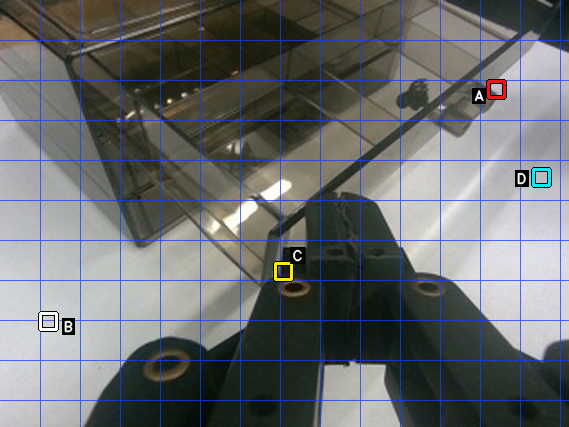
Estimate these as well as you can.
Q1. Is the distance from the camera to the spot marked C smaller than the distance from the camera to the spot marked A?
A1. yes

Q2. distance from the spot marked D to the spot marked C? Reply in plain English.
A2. The spot marked C lies at a distance from the spot marked D of about 24.6 centimetres.

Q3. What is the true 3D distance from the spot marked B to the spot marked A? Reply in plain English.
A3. distance from the spot marked B to the spot marked A is roughly 35.2 centimetres

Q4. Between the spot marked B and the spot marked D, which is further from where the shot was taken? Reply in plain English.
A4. Of the spot marked D and the spot marked B, the camera is farther from the spot marked D.

